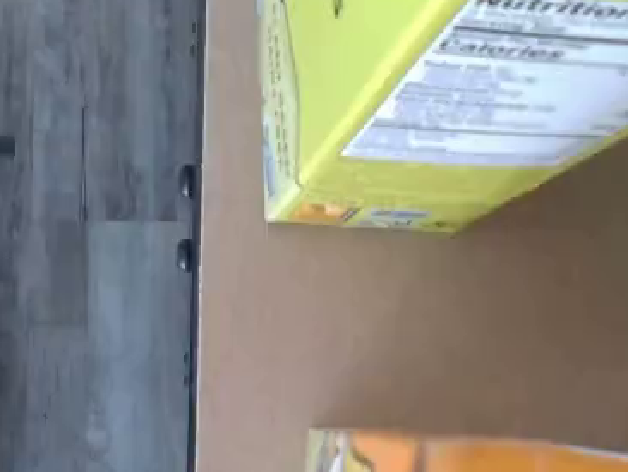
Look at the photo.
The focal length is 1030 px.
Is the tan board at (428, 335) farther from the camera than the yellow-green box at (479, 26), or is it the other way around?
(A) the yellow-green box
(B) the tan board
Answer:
B
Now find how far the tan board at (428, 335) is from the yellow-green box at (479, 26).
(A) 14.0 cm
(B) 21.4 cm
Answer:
A
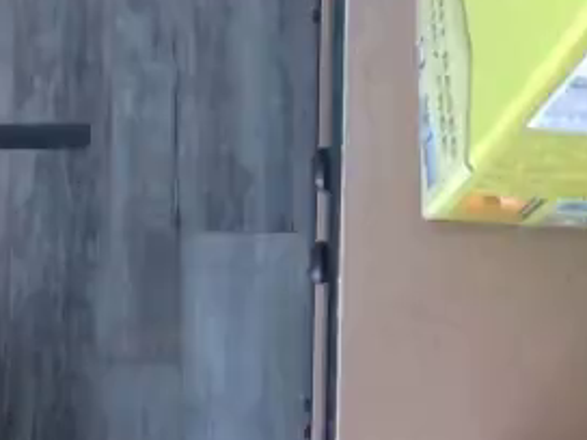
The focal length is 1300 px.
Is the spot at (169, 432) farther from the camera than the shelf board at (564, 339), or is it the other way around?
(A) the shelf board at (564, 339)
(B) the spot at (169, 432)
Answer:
B
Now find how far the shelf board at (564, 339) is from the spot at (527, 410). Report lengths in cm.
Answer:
1.6 cm
